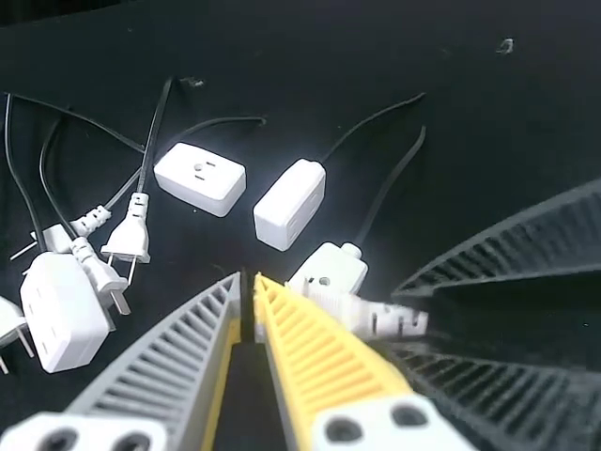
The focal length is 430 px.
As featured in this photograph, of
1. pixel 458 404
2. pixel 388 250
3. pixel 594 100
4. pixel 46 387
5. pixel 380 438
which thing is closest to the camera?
pixel 380 438

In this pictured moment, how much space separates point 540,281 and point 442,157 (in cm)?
20.5

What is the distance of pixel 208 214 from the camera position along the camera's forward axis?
251 millimetres

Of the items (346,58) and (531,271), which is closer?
(531,271)

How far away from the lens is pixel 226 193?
0.240 metres

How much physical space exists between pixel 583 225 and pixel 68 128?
0.951ft

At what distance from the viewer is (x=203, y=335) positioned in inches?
3.73

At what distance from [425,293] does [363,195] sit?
5.97 inches

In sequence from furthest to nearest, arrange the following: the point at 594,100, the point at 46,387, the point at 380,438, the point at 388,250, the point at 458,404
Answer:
the point at 594,100 → the point at 388,250 → the point at 46,387 → the point at 458,404 → the point at 380,438

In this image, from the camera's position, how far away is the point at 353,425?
0.071m

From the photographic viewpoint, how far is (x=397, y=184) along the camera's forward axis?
0.273 metres

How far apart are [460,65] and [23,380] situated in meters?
0.362

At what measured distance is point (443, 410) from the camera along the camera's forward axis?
0.310ft

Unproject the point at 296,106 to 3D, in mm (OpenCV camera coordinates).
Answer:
(5, -82, 310)

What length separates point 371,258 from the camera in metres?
0.241

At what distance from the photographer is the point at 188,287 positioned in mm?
224

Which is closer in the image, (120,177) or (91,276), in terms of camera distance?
(91,276)

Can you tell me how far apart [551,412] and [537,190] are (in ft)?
0.766

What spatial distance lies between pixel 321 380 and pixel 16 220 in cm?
22.7

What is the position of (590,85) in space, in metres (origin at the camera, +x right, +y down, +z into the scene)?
(0.242, -0.108, 0.344)

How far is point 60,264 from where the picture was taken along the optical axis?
201 mm

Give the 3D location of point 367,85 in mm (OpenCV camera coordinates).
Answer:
(60, -102, 327)

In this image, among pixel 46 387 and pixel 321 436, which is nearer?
pixel 321 436
